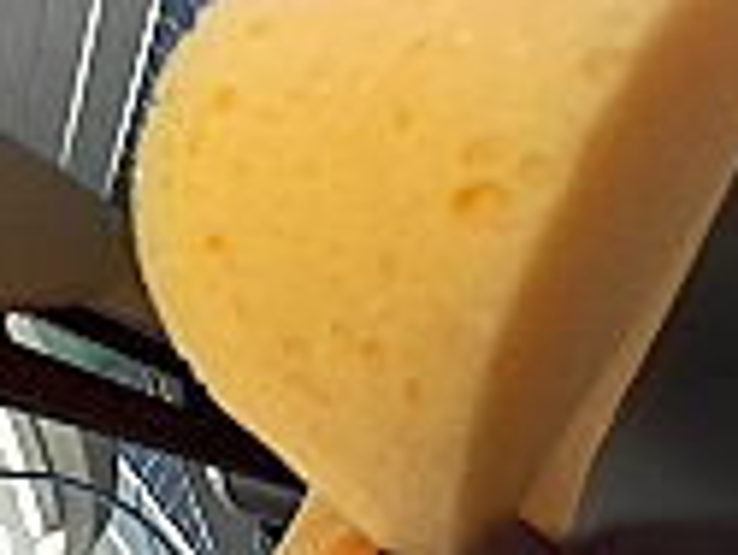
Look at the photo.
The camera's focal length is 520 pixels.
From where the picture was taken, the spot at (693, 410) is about 30.3 centimeters away.
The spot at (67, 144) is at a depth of 95.4 centimeters.
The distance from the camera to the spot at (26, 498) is 50.3 centimeters.
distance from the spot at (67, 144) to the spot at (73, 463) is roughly 67.0 centimeters
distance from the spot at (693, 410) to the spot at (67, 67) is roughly 101.7 centimeters
